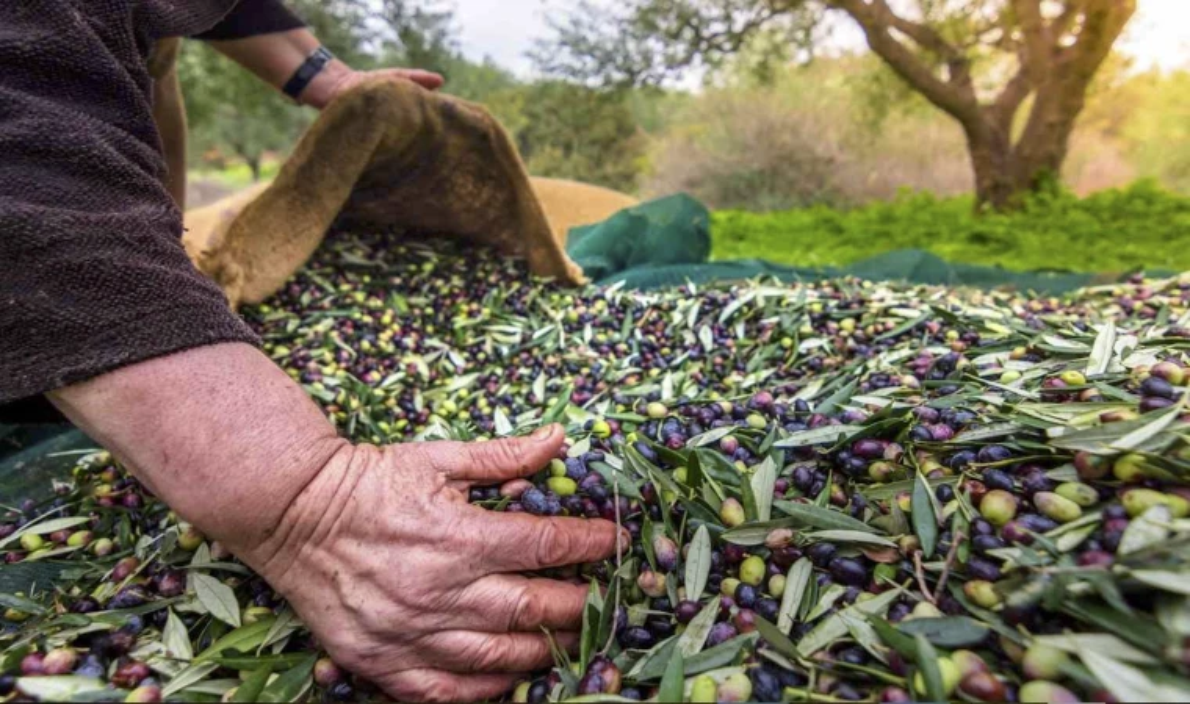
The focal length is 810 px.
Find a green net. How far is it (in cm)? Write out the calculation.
Position in the image: (685, 255)
Endpoints: (567, 241), (1107, 279)
Apparent size = √((1107 − 567)² + (279 − 241)²) = 541 px
Actual size ≈ 91.9 cm
Distance from the camera = focal length × actual size / apparent size = 810 × 91.9 / 541 = 137.6 cm
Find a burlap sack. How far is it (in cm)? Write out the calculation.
Position in the image: (379, 188)
Endpoints: (173, 188), (628, 197)
Apparent size = √((628 − 173)² + (197 − 188)²) = 455 px
Actual size ≈ 59.0 cm
Distance from the camera = focal length × actual size / apparent size = 810 × 59.0 / 455 = 105.0 cm
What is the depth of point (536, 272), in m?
1.149
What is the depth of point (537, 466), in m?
0.542
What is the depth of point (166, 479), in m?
0.464
